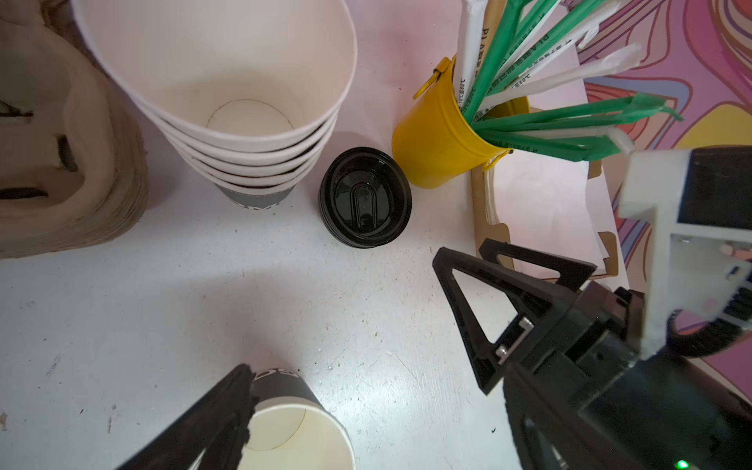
viewer distance to the black lid (mm): 263
viewer distance to the top cup (mm): 161
the black lid grip opening (mm): 92
